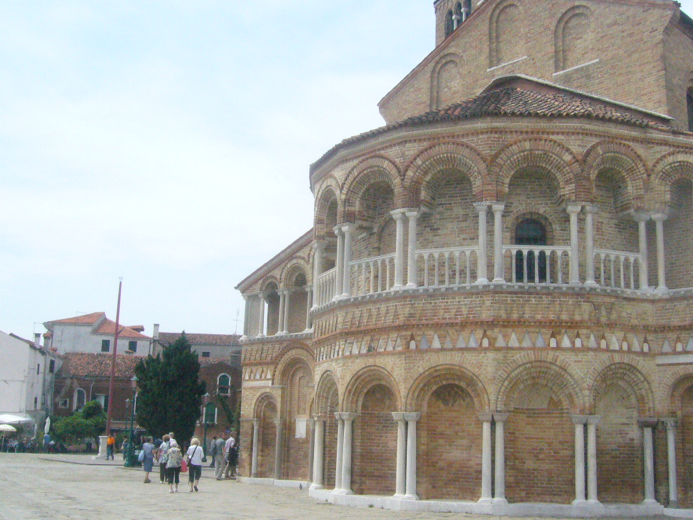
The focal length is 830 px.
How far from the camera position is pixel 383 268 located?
705 inches

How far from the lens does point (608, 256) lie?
16329mm

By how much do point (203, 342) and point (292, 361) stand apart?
143 feet

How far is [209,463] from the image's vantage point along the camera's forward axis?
39.3m

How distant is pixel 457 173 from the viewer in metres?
17.3

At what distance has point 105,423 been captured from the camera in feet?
161

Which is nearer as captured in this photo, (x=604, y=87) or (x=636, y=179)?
(x=636, y=179)

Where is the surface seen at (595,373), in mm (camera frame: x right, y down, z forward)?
(4656, 2119, 15381)

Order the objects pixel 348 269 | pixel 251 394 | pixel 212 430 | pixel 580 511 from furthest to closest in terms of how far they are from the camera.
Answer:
pixel 212 430 → pixel 251 394 → pixel 348 269 → pixel 580 511

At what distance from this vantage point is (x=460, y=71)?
2371 cm

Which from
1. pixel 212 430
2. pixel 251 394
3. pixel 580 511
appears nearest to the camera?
pixel 580 511

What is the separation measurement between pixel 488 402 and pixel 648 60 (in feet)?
30.5

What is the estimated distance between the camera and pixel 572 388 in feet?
50.3

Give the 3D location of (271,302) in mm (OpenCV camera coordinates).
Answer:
(-2426, 1375, 26816)

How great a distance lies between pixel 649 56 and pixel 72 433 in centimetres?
3650

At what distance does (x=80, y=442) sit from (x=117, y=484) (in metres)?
25.1

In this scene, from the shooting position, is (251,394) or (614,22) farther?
(251,394)

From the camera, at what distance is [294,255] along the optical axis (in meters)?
25.4

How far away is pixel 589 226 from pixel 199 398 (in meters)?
25.0

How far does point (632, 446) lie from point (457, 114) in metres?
7.34

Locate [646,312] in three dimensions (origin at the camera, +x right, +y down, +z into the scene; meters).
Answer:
(5.90, 1.03, 16.15)

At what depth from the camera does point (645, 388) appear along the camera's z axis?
52.0ft
